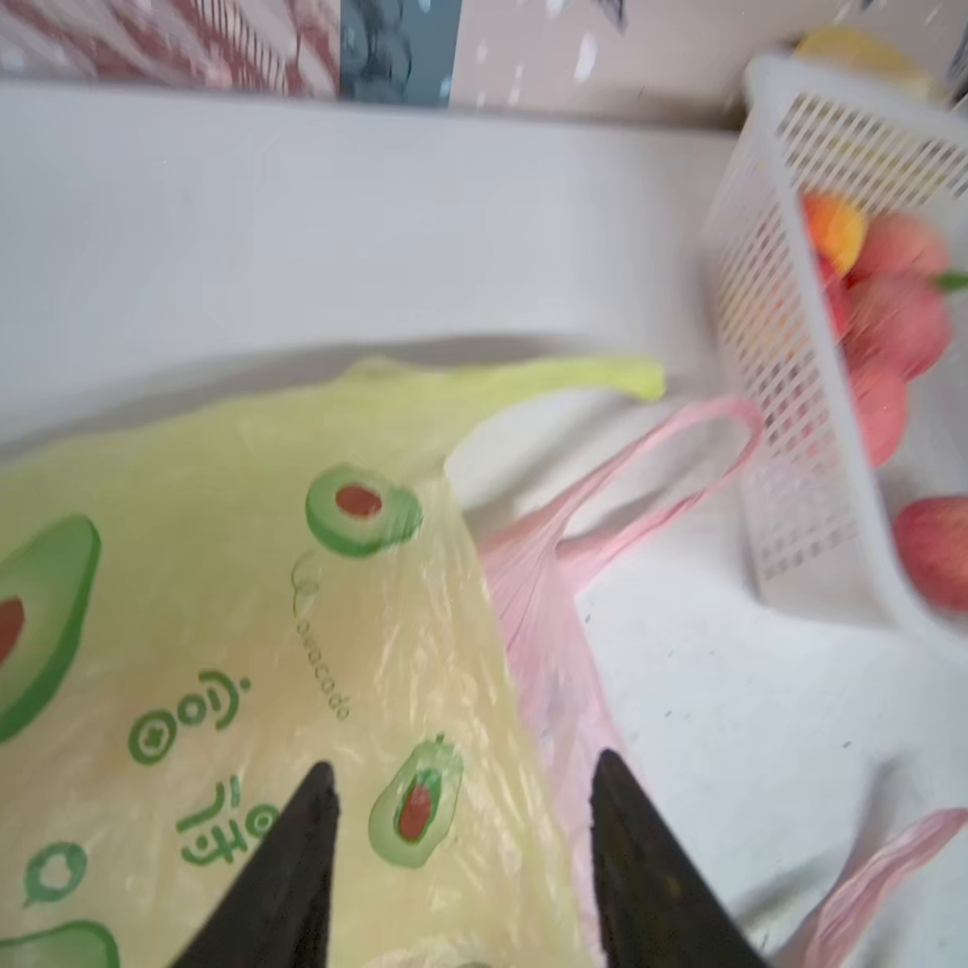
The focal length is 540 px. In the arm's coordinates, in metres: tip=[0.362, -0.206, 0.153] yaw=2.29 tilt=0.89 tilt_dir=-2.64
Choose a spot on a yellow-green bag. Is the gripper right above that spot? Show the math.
Yellow-green bag: at (27, 677)
Where the gripper would land: (385, 750)
Gap right in the picture ≈ -0.109 m
Gap up in the picture ≈ 0.020 m
Picture right, in the arm's axes = (cos(yaw), sin(yaw)) = (cos(2.29), sin(2.29)) = (-0.659, 0.752)
Picture up, in the arm's axes = (-sin(yaw), cos(yaw)) = (-0.752, -0.659)
Move = gap right * picture right + gap up * picture up = -0.109 * (-0.659, 0.752) + 0.020 * (-0.752, -0.659) = (0.057, -0.095) m
New position = tip + move = (0.362, -0.206) + (0.057, -0.095) = (0.419, -0.301) m
Length of the move = sqrt(0.057^2 + (-0.095)^2) = 0.111 m
Lined up (within 0.02 m)? 0.111 >= 0.02, so no
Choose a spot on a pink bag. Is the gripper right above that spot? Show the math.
Pink bag: at (538, 566)
Where the gripper would land: (385, 750)
Gap right in the picture ≈ 0.086 m
Gap up in the picture ≈ 0.077 m
Picture right, in the arm's axes = (cos(yaw), sin(yaw)) = (cos(2.29), sin(2.29)) = (-0.659, 0.752)
Picture up, in the arm's axes = (-sin(yaw), cos(yaw)) = (-0.752, -0.659)
Move = gap right * picture right + gap up * picture up = 0.086 * (-0.659, 0.752) + 0.077 * (-0.752, -0.659) = (-0.115, 0.014) m
New position = tip + move = (0.362, -0.206) + (-0.115, 0.014) = (0.247, -0.192) m
Length of the move = sqrt((-0.115)^2 + 0.014^2) = 0.116 m
Lined up (within 0.02 m)? 0.116 >= 0.02, so no
